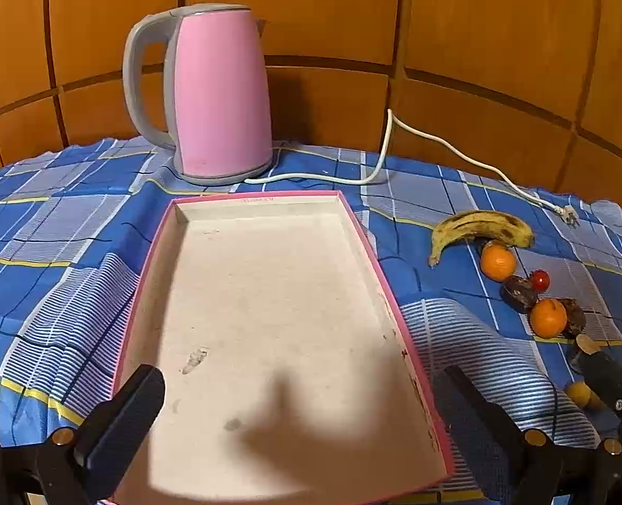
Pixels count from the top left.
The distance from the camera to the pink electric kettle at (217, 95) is 34.7 centimeters.
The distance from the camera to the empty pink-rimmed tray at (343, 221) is 33.2 centimeters.
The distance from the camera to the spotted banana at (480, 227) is 31.8 centimeters.
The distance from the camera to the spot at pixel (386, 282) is 24.4 centimeters.
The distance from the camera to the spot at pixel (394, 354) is 21.3 centimeters.
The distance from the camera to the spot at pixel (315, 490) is 14.4 centimeters.
